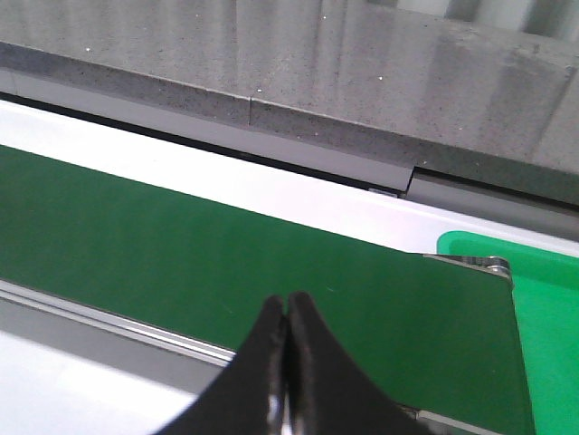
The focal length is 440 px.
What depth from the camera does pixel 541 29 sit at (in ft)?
3.183

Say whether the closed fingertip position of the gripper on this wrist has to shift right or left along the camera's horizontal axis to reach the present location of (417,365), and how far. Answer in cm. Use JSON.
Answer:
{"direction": "right", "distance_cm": 8.9}

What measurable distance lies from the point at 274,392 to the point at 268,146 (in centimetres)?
53.5

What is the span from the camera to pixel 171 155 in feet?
1.975

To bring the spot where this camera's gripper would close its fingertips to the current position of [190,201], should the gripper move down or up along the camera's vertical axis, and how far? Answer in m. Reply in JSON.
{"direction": "up", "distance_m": 0.037}

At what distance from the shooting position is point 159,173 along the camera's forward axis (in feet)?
1.866

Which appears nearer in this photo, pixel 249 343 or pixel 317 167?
pixel 249 343

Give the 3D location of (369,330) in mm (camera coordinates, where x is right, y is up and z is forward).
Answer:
(62, -92, 335)

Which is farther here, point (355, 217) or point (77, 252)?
point (355, 217)

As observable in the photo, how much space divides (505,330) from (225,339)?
21.6 cm

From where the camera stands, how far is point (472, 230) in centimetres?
55.3

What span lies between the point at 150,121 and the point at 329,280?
1.265ft

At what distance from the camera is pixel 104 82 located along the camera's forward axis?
0.599 metres

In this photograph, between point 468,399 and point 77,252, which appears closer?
point 468,399

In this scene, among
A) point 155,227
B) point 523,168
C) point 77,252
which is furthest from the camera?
point 523,168

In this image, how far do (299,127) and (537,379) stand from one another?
36.4 centimetres

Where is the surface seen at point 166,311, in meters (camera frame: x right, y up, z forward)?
(-0.088, -0.076, 0.327)

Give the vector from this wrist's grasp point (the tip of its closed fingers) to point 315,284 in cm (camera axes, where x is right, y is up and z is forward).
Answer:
(2.0, -3.1, 24.8)

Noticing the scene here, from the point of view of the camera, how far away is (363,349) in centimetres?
32.1

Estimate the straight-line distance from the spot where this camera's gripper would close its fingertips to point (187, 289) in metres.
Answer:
0.244

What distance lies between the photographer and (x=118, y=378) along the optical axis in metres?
0.353

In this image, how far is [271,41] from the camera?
28.60 inches

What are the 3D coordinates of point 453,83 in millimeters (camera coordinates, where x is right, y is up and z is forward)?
(253, 186, 680)

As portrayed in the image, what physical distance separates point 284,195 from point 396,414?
50.3 centimetres

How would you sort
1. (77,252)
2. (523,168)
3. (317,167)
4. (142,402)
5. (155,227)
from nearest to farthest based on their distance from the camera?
(142,402), (77,252), (155,227), (523,168), (317,167)

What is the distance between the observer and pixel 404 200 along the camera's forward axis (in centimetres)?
59.8

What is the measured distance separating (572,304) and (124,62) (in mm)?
604
